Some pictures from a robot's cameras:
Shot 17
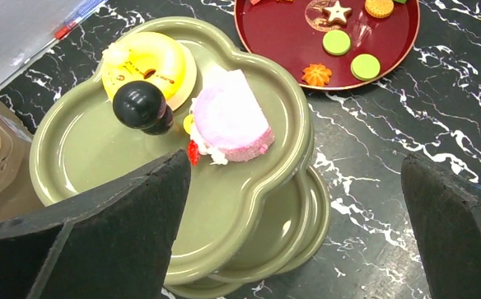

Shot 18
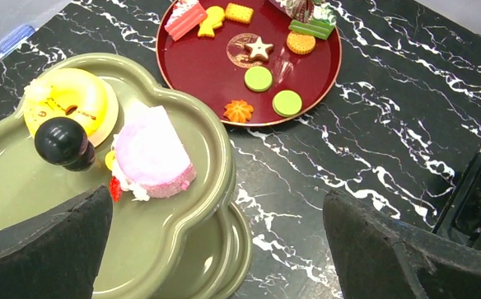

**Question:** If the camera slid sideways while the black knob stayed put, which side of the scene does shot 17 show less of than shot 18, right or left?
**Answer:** Right.

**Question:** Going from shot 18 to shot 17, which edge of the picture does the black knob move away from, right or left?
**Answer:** Left.

